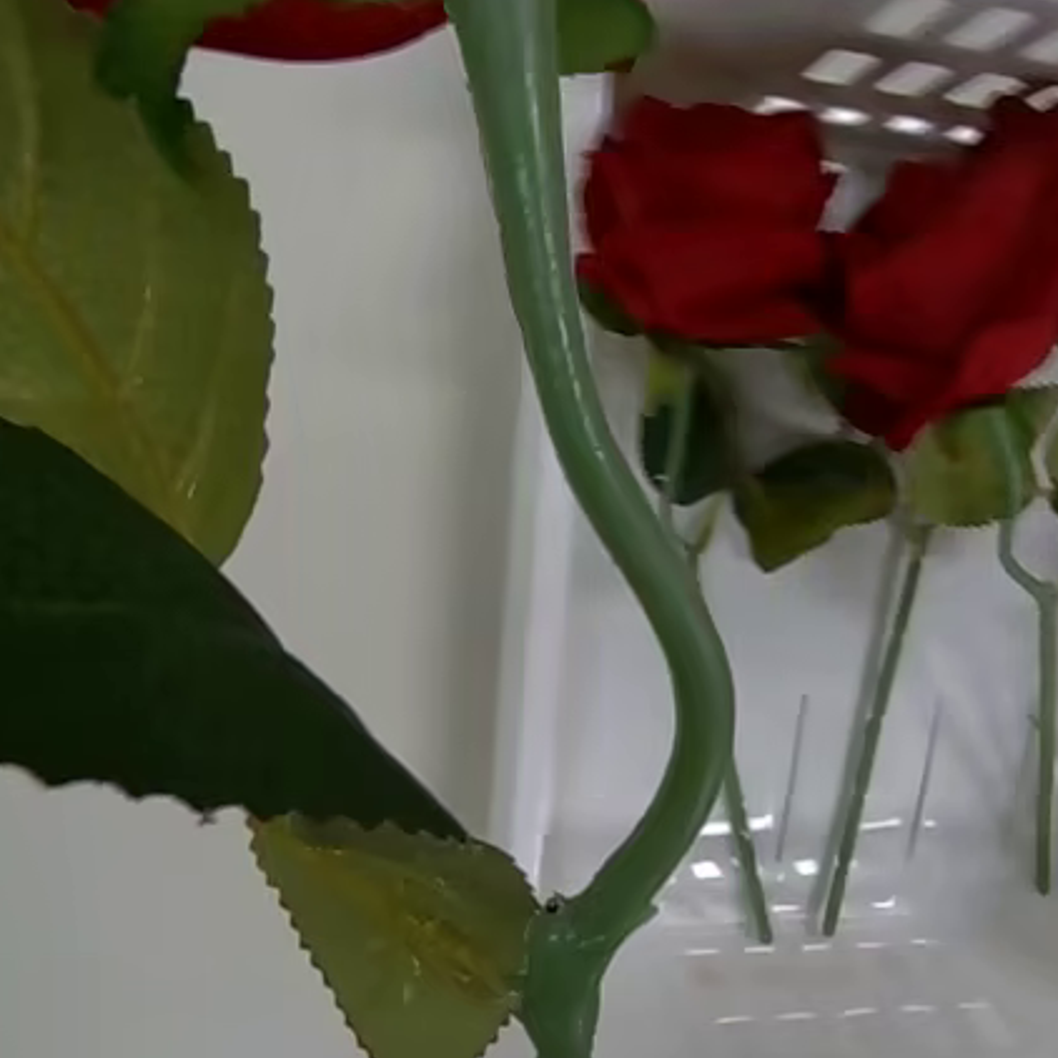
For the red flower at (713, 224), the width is 7.0 centimetres.
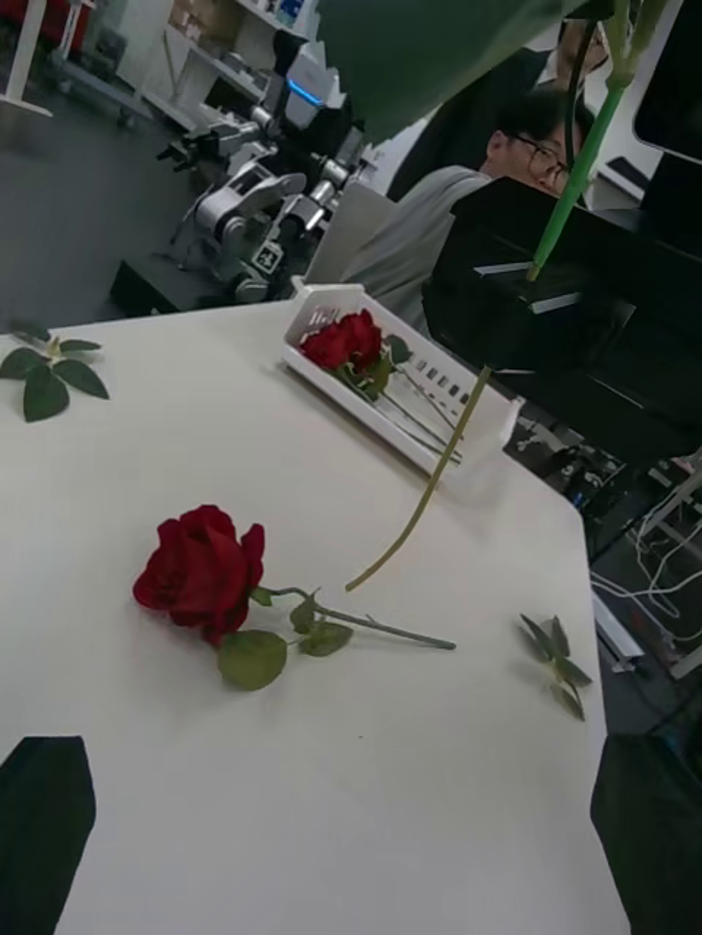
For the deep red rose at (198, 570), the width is 7.1 centimetres.
